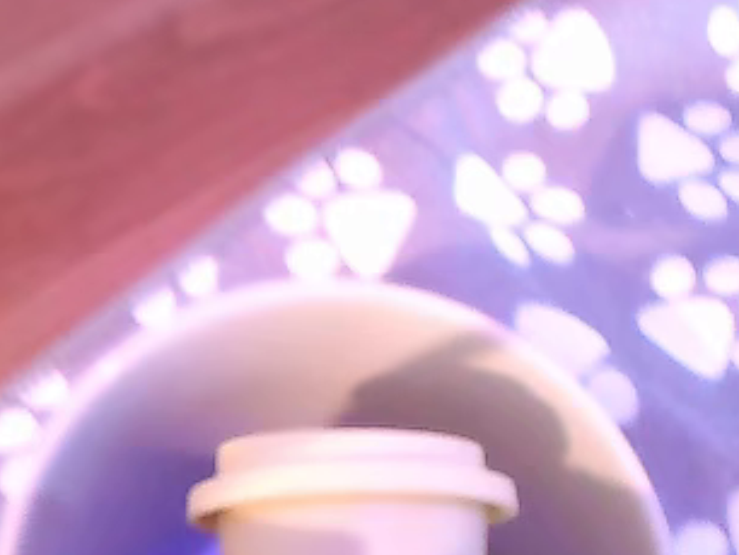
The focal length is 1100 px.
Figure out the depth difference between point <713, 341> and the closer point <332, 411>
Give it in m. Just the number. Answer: 0.064
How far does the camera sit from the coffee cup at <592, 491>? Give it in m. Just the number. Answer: 0.129
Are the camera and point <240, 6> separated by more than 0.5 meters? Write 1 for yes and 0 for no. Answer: 0
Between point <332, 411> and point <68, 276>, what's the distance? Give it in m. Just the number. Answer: 0.078
